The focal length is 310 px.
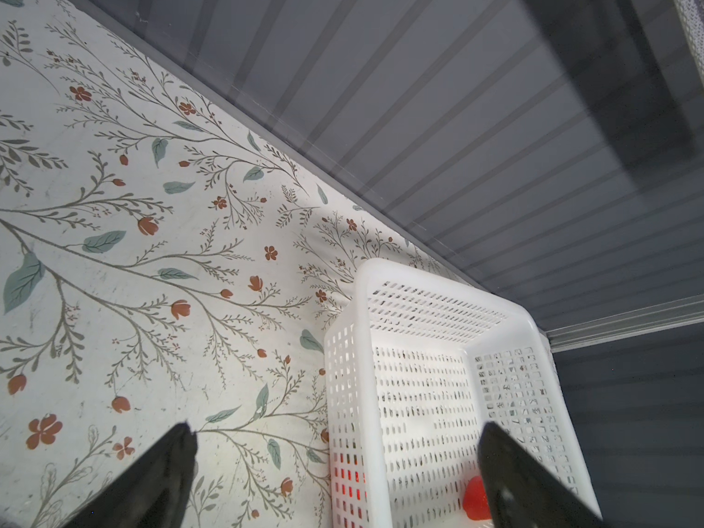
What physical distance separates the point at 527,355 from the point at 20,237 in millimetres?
557

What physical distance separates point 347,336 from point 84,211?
0.762 feet

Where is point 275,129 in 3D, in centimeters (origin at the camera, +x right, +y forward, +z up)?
(-10.8, 42.6, 17.6)

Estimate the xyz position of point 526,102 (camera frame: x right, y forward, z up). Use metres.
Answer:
(0.204, 0.379, 0.179)

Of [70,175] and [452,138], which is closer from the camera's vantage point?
[70,175]

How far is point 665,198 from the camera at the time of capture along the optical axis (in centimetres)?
47.1

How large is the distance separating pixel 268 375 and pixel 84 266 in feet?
0.55

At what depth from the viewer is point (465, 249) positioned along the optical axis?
1.974 ft

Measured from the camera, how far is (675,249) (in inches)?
21.81

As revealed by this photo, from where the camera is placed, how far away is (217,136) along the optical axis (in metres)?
0.34

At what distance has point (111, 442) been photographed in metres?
0.20

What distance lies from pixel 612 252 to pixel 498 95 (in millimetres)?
383

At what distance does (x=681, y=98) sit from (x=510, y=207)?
20.3 centimetres

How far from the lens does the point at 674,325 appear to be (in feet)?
2.22

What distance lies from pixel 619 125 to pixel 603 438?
0.61m

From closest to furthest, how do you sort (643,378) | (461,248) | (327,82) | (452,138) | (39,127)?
(39,127), (327,82), (452,138), (461,248), (643,378)

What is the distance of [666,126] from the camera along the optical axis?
0.39 metres

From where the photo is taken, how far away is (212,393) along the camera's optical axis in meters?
0.25

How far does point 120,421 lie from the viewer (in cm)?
20.2

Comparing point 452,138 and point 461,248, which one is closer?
point 452,138

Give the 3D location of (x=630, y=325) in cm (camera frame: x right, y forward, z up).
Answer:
(60.8, 72.1, -12.5)

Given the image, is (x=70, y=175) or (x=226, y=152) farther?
(x=226, y=152)

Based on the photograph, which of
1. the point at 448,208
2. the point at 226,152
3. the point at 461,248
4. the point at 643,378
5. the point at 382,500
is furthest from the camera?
the point at 643,378
